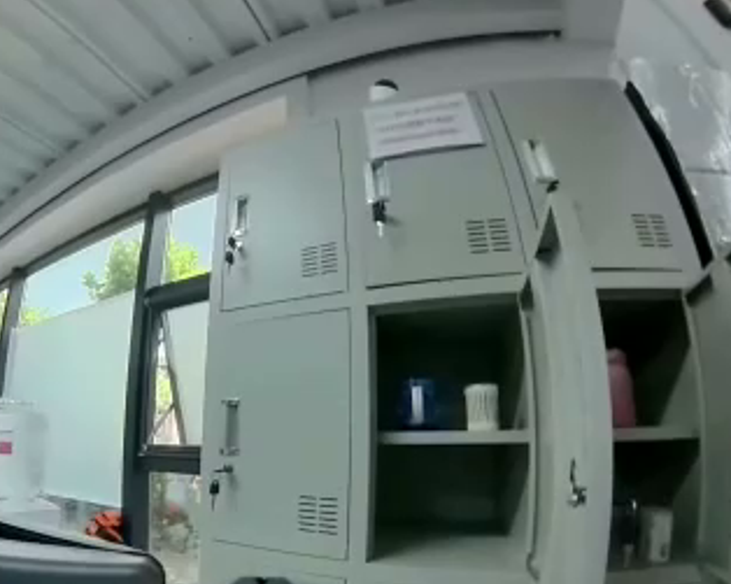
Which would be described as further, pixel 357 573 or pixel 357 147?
pixel 357 147

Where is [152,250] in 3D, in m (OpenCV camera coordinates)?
(-1.122, -0.287, 1.732)

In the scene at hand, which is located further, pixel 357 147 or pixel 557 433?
pixel 357 147

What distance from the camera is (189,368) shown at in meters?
1.520

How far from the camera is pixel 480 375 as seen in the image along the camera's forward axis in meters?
0.863

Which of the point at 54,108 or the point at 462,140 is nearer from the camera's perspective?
the point at 462,140

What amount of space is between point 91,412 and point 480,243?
203.5 cm

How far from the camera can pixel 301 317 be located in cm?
62.4

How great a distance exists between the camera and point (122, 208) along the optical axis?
196.3 centimetres

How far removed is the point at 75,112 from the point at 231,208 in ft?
5.678

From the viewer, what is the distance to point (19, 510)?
737 millimetres

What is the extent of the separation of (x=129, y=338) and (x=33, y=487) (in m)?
0.930

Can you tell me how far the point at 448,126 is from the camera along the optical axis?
2.383 ft

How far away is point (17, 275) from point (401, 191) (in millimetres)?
3243

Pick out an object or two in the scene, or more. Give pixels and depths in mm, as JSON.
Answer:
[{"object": "door", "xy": [573, 480], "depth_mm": 276}]

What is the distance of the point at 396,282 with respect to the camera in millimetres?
616

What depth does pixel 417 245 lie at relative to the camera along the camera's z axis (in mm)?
637

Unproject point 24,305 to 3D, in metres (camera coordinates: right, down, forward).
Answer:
(-2.707, -0.091, 2.070)
